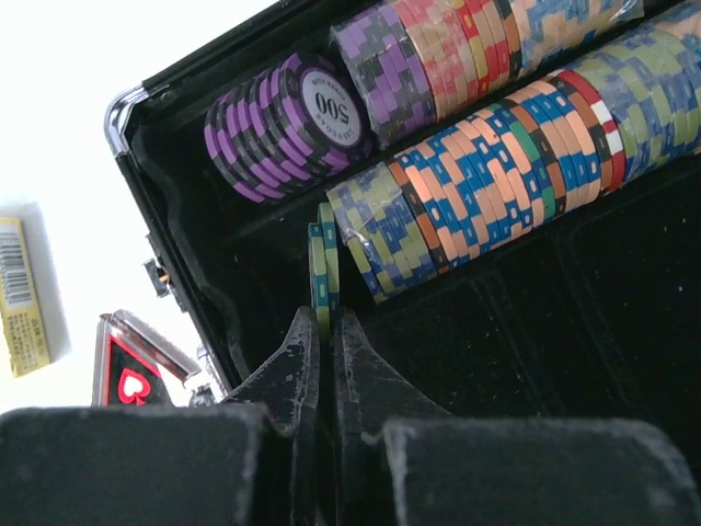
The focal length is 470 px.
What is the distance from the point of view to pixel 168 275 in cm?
15.0

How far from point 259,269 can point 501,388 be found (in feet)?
0.316

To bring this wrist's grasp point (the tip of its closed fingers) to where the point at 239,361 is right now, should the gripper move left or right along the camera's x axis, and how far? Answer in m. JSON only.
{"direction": "left", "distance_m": 0.028}

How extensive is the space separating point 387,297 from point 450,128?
0.176ft

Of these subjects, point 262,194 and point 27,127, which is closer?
point 262,194

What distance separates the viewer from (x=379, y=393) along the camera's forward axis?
0.082 meters

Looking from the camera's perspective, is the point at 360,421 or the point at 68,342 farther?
the point at 68,342

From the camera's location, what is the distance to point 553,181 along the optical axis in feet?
0.424

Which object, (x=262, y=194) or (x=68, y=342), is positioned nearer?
(x=262, y=194)

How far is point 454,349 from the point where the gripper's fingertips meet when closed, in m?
0.051

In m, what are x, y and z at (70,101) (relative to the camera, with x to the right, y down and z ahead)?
(-0.117, -0.068, 0.192)

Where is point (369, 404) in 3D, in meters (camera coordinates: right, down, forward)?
(0.003, 0.023, 0.077)

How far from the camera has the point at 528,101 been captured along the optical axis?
0.132 m

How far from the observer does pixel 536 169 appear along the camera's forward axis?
0.128 meters

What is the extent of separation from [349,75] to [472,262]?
0.070 metres

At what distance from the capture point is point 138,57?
188 mm

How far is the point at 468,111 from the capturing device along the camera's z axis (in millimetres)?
148

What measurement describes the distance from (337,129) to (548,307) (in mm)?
90

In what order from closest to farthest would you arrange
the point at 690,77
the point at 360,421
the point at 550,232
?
the point at 360,421
the point at 690,77
the point at 550,232

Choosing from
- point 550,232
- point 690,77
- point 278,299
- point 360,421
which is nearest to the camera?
point 360,421

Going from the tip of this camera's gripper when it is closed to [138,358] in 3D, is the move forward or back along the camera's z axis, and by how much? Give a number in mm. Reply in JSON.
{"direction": "forward", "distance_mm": 38}

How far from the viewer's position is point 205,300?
14.9cm

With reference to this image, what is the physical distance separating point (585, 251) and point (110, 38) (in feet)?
0.660

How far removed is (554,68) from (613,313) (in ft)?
0.277

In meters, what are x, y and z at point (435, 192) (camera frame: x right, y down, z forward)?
(0.023, -0.019, 0.131)

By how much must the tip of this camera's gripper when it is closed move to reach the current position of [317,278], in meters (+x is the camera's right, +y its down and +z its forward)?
(-0.002, -0.013, -0.026)

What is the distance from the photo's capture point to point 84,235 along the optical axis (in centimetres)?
19.4
